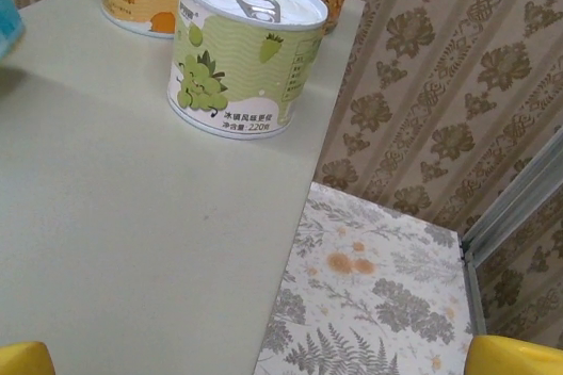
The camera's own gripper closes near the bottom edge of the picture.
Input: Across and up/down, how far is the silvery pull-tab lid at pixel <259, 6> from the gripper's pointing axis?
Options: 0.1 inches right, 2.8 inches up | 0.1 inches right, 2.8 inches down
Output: 0.1 inches right, 2.8 inches up
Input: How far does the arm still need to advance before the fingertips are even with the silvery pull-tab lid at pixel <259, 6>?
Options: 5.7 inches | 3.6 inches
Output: 5.7 inches
